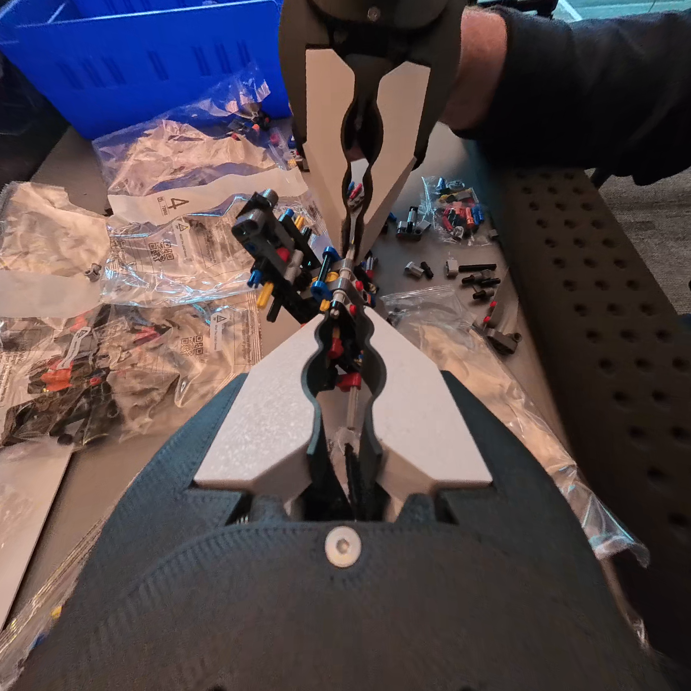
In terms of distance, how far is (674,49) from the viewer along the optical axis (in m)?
0.204

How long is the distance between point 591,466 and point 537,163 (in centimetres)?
26.2

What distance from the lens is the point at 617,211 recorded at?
1274 millimetres

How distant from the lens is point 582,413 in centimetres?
18.0

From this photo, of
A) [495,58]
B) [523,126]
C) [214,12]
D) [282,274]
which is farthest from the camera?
[214,12]

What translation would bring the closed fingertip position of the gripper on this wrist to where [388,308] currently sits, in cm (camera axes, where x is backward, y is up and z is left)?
(-8.0, 1.4, -3.4)

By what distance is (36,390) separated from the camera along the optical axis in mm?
199

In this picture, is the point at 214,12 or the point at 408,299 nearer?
the point at 408,299

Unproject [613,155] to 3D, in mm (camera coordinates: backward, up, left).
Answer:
(-250, 163, -231)

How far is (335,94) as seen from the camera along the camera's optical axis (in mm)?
146

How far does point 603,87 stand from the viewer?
8.52 inches

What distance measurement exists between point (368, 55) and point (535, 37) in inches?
6.14

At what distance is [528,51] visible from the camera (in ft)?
0.699

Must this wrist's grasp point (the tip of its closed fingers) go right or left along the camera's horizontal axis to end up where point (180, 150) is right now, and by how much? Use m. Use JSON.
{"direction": "left", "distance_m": 0.174}

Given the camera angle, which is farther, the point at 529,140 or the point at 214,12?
the point at 214,12

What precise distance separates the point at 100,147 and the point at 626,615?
0.550 metres

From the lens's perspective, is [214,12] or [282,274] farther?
[214,12]

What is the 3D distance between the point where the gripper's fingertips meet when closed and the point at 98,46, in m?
0.401

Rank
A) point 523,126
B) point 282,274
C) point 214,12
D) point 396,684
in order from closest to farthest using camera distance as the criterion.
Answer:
point 396,684 → point 282,274 → point 523,126 → point 214,12

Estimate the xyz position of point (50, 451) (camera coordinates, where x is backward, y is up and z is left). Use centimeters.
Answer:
(-19.0, -6.9, 19.3)

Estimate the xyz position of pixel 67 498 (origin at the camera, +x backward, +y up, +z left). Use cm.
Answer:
(-18.1, -9.5, 17.3)

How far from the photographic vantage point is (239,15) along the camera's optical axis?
0.283 metres

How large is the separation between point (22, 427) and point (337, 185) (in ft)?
0.799

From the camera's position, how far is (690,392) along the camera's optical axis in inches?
6.98

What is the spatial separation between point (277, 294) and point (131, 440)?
5.92 inches

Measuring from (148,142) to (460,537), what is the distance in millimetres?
418

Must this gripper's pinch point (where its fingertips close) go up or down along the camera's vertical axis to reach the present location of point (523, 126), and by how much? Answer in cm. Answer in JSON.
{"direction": "up", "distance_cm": 17.0}
